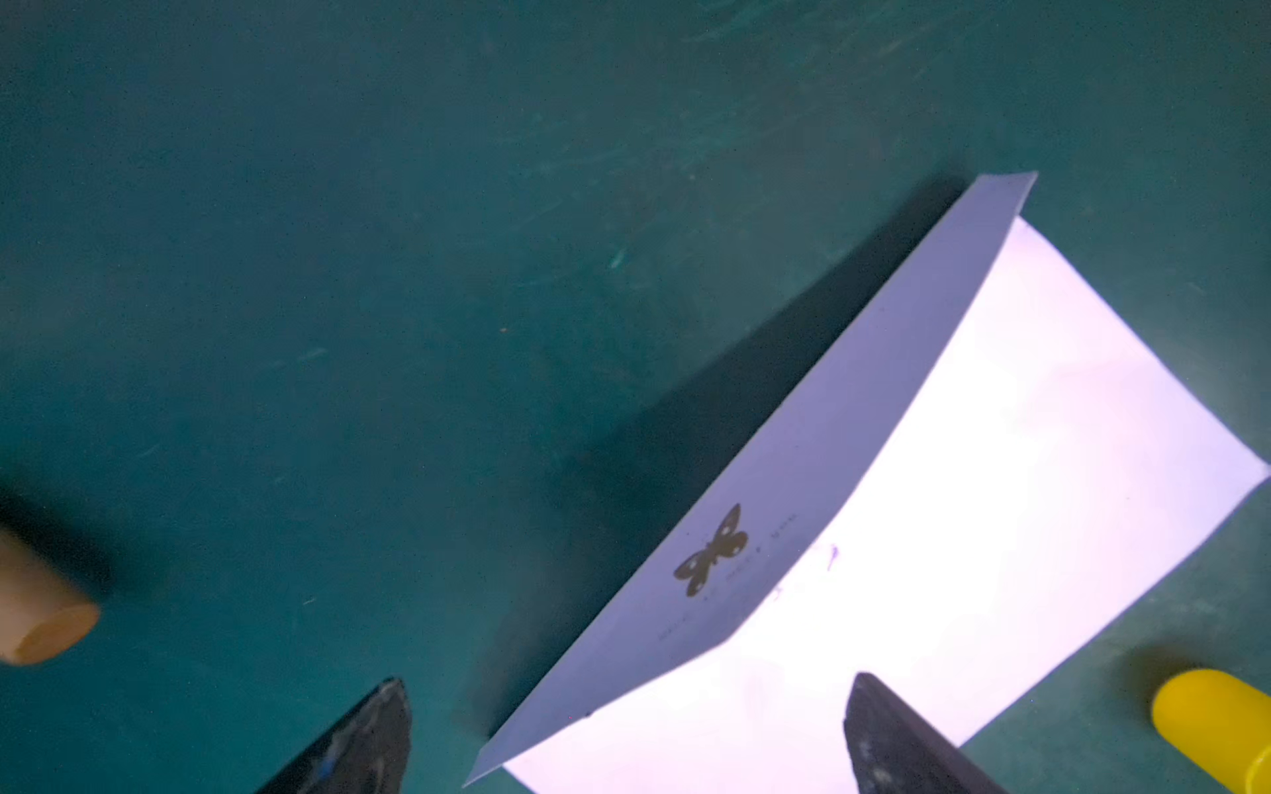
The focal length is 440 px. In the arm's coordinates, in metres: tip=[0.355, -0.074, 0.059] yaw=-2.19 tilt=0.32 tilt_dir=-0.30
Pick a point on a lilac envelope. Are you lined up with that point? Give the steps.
Lilac envelope: pixel (998, 481)
Spot straight below the gripper: (638, 607)
Error right in the image ≈ 0.102 m
Error up in the image ≈ 0.028 m
Image right, in the arm's axes = (cos(yaw), sin(yaw)) = (cos(-2.19), sin(-2.19)) = (-0.580, -0.814)
Image up, in the arm's axes = (-sin(yaw), cos(yaw)) = (0.814, -0.580)
Move = error right * image right + error up * image up = 0.102 * (-0.580, -0.814) + 0.028 * (0.814, -0.580) = (-0.036, -0.099) m
New position = tip + move = (0.355, -0.074) + (-0.036, -0.099) = (0.319, -0.173) m
Distance to move = sqrt((-0.036)^2 + (-0.099)^2) = 0.105 m
Lined up (within 0.02 m)? 0.105 >= 0.02, so no
